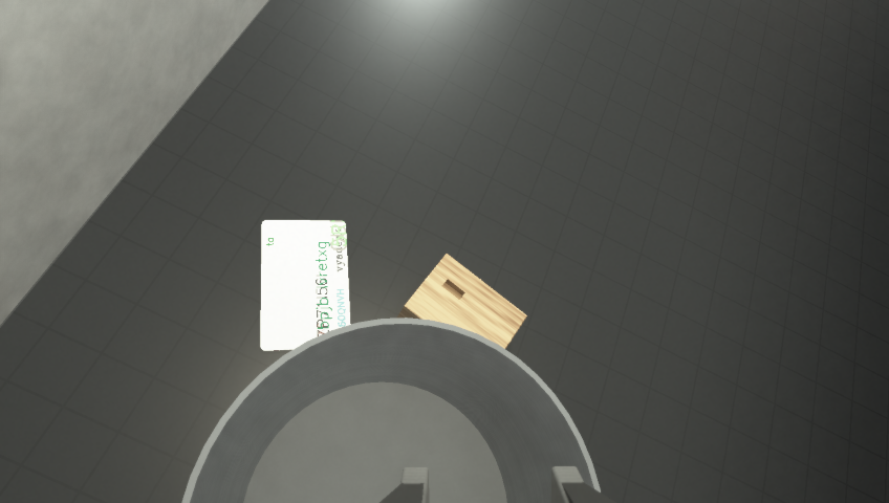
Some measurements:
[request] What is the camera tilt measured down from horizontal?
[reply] Around 64°.
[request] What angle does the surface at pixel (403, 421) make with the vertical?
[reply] Around 90°.
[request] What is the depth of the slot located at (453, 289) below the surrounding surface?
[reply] Around 7 millimeters.
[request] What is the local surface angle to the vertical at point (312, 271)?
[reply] Around 90°.
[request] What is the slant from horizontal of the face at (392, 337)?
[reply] Around 85°.
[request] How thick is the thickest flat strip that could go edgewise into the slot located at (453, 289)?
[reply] Around 6 millimeters.
